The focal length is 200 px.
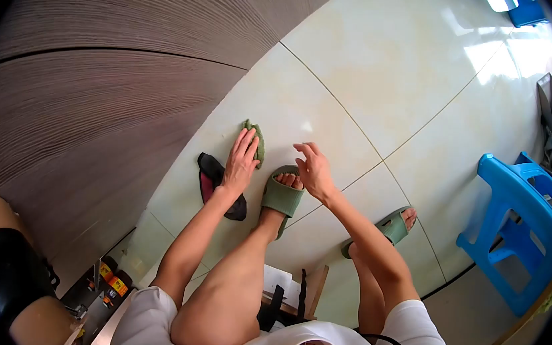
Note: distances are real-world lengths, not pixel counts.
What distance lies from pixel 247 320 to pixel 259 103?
46.0 cm

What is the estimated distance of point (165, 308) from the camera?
0.183 meters

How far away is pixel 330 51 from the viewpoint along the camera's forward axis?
1.315 ft

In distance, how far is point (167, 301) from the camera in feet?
0.652

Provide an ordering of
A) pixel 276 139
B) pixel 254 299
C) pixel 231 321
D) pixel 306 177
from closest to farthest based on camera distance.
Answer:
pixel 231 321
pixel 254 299
pixel 306 177
pixel 276 139

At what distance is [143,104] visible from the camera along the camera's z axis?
0.599ft

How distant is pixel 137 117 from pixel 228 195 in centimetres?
29.0

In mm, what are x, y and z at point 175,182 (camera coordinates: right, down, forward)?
(-348, 35, 651)

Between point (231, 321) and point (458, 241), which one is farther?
point (458, 241)

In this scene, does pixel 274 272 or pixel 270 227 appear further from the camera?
pixel 274 272

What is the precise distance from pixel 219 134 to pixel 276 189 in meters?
0.220

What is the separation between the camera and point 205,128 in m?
0.552

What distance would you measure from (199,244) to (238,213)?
0.779 ft

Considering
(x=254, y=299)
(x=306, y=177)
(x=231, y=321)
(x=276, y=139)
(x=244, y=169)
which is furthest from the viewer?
(x=276, y=139)

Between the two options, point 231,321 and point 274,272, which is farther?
point 274,272

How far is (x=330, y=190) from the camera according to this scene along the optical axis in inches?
15.83

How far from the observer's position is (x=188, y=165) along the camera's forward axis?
0.612 metres

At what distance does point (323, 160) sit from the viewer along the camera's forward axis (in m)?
0.413

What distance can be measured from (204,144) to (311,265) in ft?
1.781

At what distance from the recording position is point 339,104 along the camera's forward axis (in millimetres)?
455

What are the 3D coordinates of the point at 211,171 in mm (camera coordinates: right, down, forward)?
(-190, -2, 582)

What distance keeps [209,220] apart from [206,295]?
0.674 feet

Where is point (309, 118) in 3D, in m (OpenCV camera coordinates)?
(0.082, -0.132, 0.483)
